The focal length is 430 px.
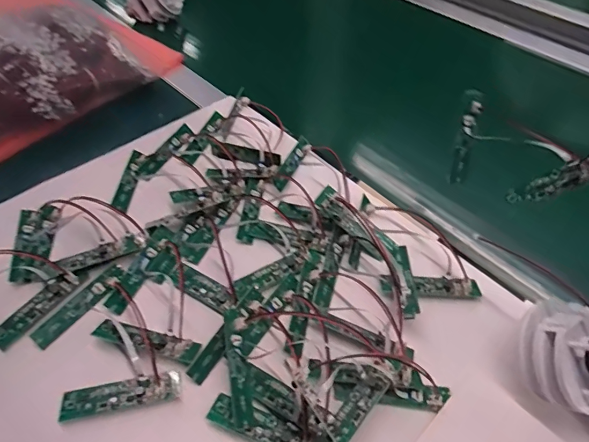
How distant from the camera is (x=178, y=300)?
0.33 meters

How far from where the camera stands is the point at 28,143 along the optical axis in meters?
0.50

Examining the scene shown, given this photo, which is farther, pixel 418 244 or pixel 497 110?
pixel 497 110

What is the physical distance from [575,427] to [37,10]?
2.146ft

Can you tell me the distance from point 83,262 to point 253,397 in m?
0.19

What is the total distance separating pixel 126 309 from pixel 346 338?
18.4cm

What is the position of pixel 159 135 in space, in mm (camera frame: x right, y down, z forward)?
(-155, -98, 490)

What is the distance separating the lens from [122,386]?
312mm

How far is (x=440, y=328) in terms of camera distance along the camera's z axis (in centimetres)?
33.3

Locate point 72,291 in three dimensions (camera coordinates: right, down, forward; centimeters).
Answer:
(-18.8, 5.9, 36.1)

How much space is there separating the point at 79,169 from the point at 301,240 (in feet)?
0.85

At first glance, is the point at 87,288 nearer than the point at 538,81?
Yes

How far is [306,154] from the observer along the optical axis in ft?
1.55

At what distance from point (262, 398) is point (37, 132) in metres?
0.41

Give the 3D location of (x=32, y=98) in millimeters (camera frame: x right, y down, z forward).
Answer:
(-291, -136, 473)

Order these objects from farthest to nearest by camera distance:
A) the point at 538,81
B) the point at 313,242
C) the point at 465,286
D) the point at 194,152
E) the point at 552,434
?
1. the point at 538,81
2. the point at 194,152
3. the point at 313,242
4. the point at 465,286
5. the point at 552,434

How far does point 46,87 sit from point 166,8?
28.3 centimetres

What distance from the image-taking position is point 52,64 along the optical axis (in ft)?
1.58

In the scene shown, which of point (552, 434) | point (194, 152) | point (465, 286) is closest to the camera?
point (552, 434)

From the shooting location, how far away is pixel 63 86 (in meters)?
0.48

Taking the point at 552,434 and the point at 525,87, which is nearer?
the point at 552,434

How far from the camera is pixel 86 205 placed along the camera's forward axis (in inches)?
15.28

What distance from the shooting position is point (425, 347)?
1.084ft
